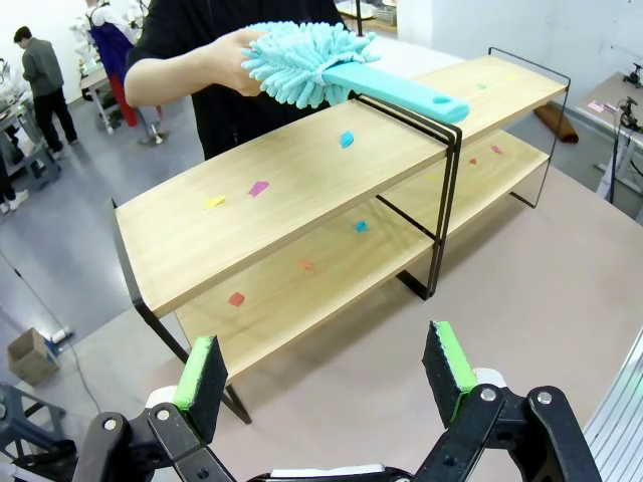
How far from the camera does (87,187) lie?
2.460m

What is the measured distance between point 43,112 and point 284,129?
11.924 feet

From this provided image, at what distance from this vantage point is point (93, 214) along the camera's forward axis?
2196mm

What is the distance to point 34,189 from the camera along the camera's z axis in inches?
103.09

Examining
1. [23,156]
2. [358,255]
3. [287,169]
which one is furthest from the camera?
[23,156]

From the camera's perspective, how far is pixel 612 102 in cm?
142.5

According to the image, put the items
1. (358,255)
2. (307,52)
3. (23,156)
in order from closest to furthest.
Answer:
(307,52) → (358,255) → (23,156)

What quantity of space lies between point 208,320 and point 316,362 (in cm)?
20.8

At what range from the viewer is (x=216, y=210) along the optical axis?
0.417 metres

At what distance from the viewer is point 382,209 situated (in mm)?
676

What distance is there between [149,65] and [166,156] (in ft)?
7.776

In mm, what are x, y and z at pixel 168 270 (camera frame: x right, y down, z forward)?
(-168, 16, 354)

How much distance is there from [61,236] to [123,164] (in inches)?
33.41

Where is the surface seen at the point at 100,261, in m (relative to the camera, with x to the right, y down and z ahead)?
(-1.351, 0.036, 1.863)

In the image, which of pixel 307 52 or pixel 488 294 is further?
pixel 488 294

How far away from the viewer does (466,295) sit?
2.229 feet

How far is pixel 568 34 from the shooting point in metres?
2.318

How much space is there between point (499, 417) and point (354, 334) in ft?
1.897

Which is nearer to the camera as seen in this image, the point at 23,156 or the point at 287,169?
the point at 287,169

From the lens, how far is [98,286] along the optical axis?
1731 mm

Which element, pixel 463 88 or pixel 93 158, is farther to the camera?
pixel 93 158

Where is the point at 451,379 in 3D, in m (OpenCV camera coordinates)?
(0.038, 0.038, 0.103)

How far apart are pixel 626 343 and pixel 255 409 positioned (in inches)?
29.20
